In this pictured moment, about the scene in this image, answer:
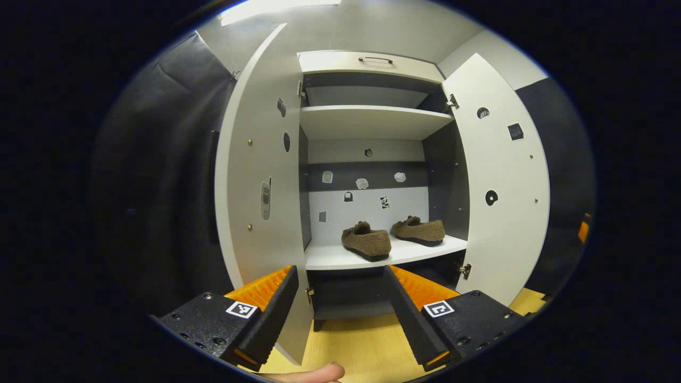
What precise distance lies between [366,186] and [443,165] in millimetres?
302

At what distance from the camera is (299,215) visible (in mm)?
354

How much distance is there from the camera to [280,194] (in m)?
0.246

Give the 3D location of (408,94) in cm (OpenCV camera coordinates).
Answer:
(26.0, -43.2, 49.6)

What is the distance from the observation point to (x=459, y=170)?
0.414 metres

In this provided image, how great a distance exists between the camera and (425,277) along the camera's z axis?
20.06 inches

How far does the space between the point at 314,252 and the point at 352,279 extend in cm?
24.0

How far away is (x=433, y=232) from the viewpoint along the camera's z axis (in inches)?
15.75

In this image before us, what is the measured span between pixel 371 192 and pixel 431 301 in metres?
0.571

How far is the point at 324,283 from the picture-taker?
0.546 meters

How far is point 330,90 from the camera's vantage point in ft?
1.621

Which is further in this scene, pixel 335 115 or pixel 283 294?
pixel 335 115

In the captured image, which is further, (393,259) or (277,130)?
(393,259)

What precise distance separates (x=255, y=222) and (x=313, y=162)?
500 millimetres

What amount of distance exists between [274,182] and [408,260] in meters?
0.357

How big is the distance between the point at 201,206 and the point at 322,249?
0.494 metres

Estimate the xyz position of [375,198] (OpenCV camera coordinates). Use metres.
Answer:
(0.137, 0.015, 0.639)

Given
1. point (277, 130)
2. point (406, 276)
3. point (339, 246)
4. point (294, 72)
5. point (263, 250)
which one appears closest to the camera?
point (406, 276)

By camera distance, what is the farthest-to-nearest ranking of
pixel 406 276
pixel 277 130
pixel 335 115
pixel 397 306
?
pixel 335 115 → pixel 277 130 → pixel 406 276 → pixel 397 306

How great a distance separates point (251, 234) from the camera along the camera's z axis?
0.489ft

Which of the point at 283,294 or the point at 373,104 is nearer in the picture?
the point at 283,294

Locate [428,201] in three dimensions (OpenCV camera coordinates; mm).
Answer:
(366, 28, 640)

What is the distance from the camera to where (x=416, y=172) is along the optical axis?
63.9cm
